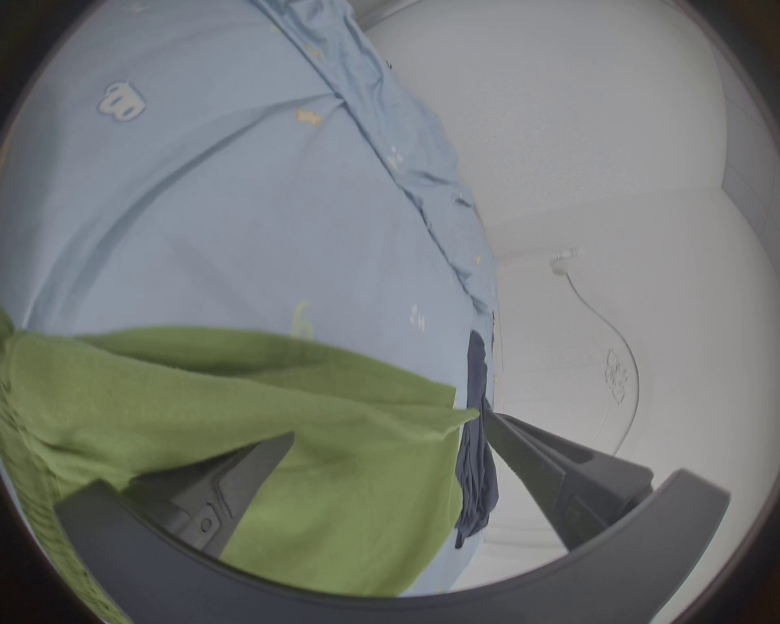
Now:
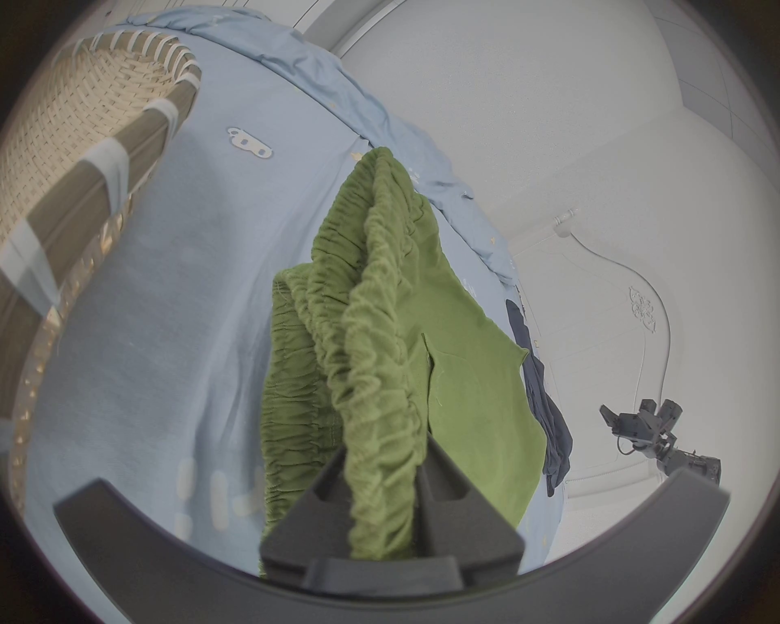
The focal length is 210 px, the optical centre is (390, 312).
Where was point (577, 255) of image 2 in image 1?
[565, 299]
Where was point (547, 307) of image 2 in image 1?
[518, 343]
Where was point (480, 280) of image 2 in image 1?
[444, 306]
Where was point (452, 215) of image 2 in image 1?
[432, 218]
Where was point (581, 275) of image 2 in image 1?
[563, 321]
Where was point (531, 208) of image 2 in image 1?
[534, 235]
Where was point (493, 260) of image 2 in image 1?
[471, 282]
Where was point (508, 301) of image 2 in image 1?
[474, 333]
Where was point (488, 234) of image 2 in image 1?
[474, 251]
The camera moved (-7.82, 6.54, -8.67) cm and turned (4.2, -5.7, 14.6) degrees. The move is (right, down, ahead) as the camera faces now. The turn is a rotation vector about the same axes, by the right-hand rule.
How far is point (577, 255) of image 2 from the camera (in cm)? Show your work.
Match in image 1: (565, 299)
Lens distortion: too large to triangulate
Estimated depth: about 86.8 cm
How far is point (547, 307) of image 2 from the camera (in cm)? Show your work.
Match in image 1: (518, 343)
Lens distortion: too large to triangulate
Estimated depth: about 91.8 cm
